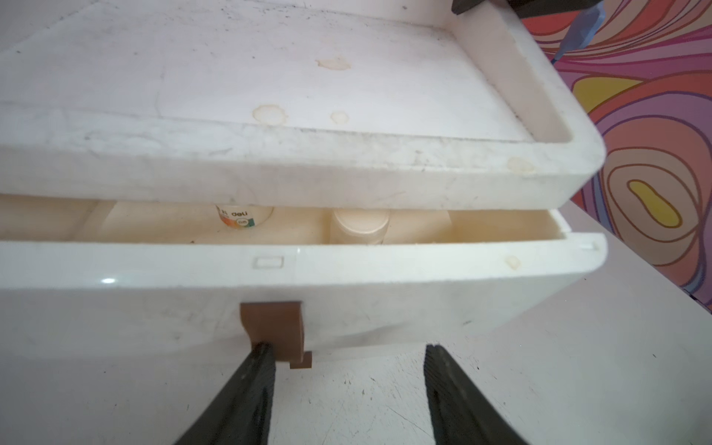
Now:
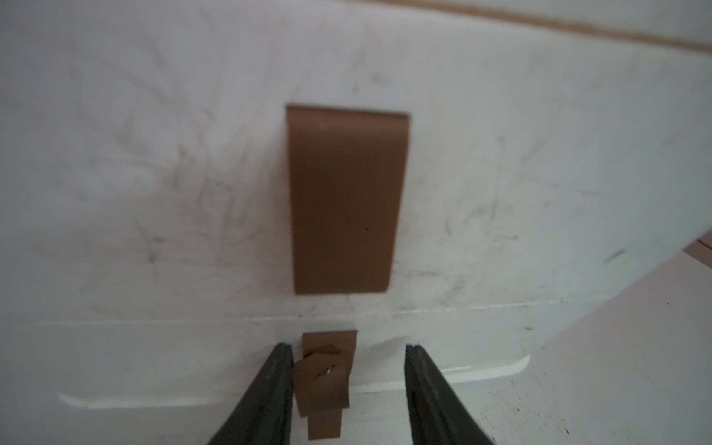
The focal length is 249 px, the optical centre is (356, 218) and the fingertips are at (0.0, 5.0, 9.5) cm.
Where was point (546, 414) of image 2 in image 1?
[465, 356]
